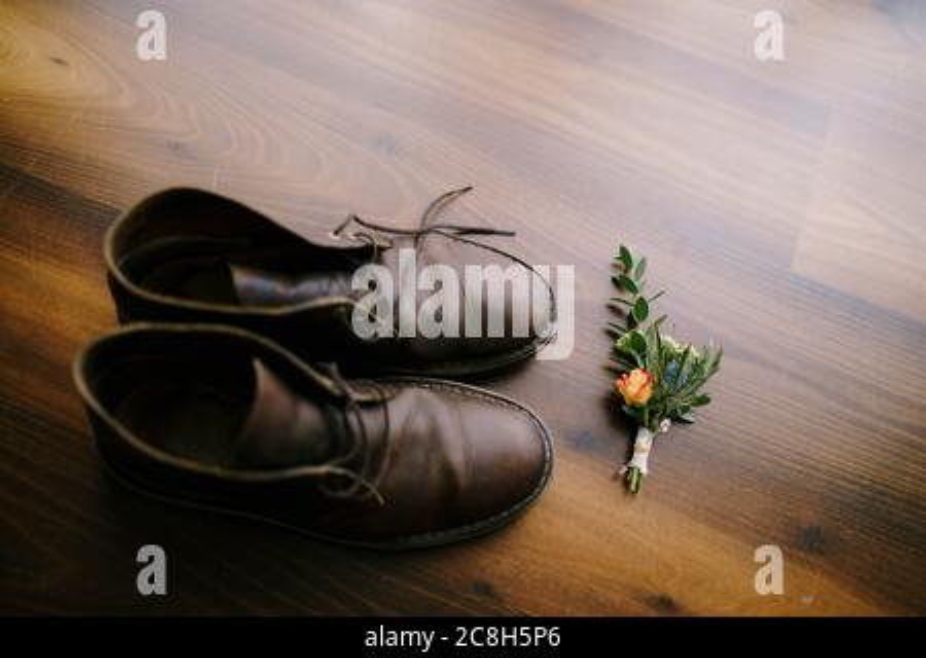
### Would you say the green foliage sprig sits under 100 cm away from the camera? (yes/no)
Yes

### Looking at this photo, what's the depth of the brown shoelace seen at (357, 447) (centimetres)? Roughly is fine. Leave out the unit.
69

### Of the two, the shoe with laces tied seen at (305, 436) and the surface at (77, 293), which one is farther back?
surface at (77, 293)

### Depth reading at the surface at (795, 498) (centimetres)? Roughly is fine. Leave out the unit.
78

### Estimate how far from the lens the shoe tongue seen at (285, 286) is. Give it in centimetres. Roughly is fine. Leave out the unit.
72

